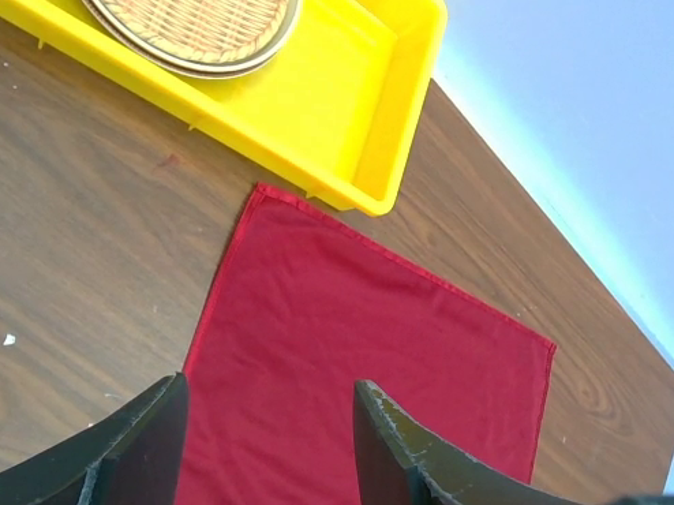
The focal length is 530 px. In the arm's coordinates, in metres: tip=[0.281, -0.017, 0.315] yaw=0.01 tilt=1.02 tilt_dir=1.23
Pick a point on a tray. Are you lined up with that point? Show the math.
Tray: at (326, 115)
Going straight down, the gripper lands at: (91, 364)
Offset right in the picture: about 0.212 m
Offset up in the picture: about 0.247 m
Picture right, in the arm's axes = (cos(yaw), sin(yaw)) = (cos(0.01), sin(0.01)) = (1.000, 0.010)
Picture up, in the arm's axes = (-sin(yaw), cos(yaw)) = (-0.010, 1.000)
Move = offset right * picture right + offset up * picture up = 0.212 * (1.000, 0.010) + 0.247 * (-0.010, 1.000) = (0.210, 0.249) m
Goal = tip + move = (0.281, -0.017) + (0.210, 0.249) = (0.491, 0.232) m
Distance to move = sqrt(0.210^2 + 0.249^2) = 0.326 m
Lined up (within 0.02 m)? 0.326 >= 0.02, so no
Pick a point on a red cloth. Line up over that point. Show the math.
Red cloth: at (314, 310)
Going straight down, the gripper lands at: (91, 364)
Offset right in the picture: about 0.203 m
Offset up in the picture: about 0.051 m
Picture right, in the arm's axes = (cos(yaw), sin(yaw)) = (cos(0.01), sin(0.01)) = (1.000, 0.010)
Picture up, in the arm's axes = (-sin(yaw), cos(yaw)) = (-0.010, 1.000)
Move = offset right * picture right + offset up * picture up = 0.203 * (1.000, 0.010) + 0.051 * (-0.010, 1.000) = (0.202, 0.053) m
Goal = tip + move = (0.281, -0.017) + (0.202, 0.053) = (0.483, 0.036) m
Distance to move = sqrt(0.202^2 + 0.053^2) = 0.209 m
Lined up to begin with (within 0.02 m)? 0.209 >= 0.02, so no
